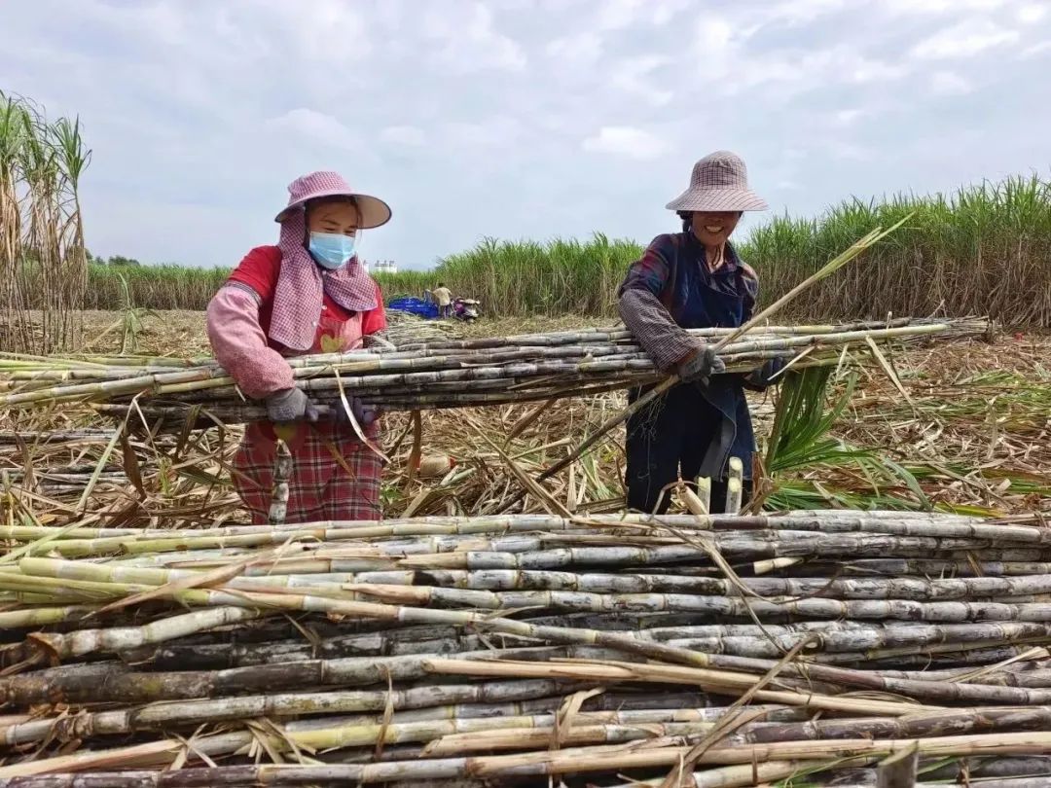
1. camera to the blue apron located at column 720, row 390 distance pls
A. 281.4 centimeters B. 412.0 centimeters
A
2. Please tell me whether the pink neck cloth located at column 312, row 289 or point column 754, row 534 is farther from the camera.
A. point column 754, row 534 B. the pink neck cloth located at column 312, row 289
B
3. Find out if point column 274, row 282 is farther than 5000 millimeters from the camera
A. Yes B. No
B
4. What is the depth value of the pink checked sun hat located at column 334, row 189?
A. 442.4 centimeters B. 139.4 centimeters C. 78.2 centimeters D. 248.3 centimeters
D
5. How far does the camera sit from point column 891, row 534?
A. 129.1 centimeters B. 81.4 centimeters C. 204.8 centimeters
C
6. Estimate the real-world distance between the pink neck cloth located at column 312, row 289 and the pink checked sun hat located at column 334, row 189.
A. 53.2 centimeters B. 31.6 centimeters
B
